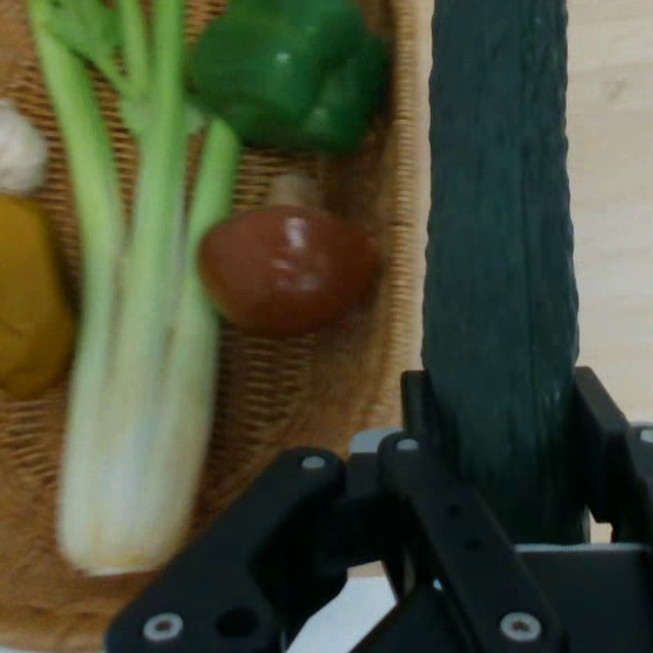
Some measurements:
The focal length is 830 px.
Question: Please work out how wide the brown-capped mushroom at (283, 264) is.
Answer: Best guess: 7.5 cm.

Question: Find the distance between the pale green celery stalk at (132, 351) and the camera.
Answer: I'd estimate 36.2 cm.

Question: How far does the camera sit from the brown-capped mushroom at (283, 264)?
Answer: Somewhere near 33.5 cm.

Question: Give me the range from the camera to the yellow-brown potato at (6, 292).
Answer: Roughly 35.6 cm.

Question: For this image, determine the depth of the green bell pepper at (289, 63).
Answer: 33.0 cm or so.

